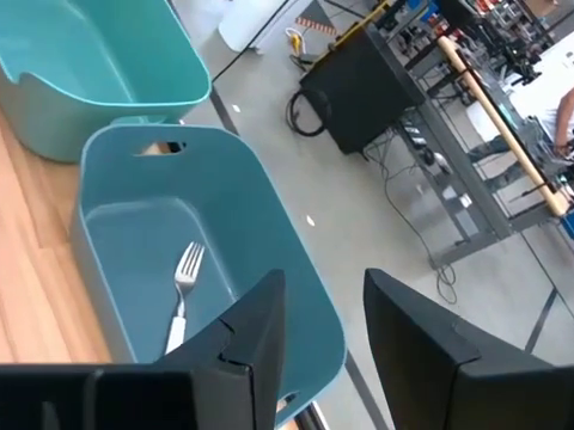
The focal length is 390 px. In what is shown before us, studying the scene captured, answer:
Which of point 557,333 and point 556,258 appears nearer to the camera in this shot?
point 557,333

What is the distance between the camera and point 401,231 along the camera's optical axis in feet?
8.562

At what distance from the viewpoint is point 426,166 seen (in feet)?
8.898

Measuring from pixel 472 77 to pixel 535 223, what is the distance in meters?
0.951

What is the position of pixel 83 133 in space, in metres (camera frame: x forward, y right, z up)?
(0.360, -0.190, 0.076)

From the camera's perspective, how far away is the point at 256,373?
0.200 feet

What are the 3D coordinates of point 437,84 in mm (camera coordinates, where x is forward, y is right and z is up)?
(2680, 1053, 918)

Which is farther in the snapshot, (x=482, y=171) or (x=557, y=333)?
(x=557, y=333)

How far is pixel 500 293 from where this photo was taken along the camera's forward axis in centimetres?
322.5

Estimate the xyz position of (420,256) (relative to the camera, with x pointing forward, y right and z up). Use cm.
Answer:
(261.9, 91.2, -28.3)

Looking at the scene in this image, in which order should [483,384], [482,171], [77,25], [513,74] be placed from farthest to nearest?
[513,74] → [482,171] → [77,25] → [483,384]

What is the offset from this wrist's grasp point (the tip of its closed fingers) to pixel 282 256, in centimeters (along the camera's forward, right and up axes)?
(30.6, -1.7, -2.5)

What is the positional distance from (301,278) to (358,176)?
7.345 feet

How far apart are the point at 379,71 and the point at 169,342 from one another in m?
2.178

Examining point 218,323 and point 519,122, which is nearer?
point 218,323

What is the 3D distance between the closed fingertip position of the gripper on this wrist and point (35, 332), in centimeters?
31.7

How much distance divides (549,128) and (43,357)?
3.126 meters

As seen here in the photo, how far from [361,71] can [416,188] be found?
1.175m

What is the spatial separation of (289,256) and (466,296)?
2.793 m

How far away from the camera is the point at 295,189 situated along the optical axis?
2.068 m

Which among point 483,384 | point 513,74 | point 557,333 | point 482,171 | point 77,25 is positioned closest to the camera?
point 483,384

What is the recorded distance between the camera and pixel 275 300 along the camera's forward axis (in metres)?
0.083

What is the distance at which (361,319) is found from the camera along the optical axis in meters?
1.917

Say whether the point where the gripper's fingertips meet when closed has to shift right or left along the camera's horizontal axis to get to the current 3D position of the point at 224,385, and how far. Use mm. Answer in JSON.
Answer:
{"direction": "left", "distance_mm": 19}

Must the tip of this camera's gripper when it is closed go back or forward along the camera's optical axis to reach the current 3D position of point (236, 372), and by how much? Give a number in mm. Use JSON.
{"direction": "back", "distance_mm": 56}

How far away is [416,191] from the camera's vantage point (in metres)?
3.022

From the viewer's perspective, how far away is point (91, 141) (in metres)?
0.302
